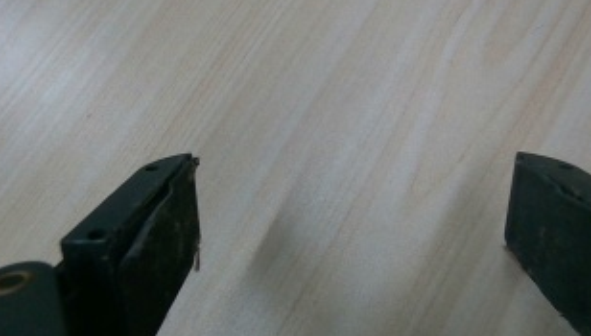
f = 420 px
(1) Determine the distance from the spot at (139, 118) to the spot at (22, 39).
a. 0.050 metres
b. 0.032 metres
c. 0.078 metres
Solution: c. 0.078 metres
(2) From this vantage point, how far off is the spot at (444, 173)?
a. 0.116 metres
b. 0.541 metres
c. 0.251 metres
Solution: a. 0.116 metres
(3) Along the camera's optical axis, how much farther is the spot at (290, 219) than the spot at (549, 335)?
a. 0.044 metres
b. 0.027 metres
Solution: b. 0.027 metres
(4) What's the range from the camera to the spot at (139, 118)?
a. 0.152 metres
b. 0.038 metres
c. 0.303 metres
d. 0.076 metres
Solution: a. 0.152 metres
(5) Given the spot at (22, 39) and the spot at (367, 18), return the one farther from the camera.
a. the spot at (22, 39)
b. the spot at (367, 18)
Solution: a. the spot at (22, 39)
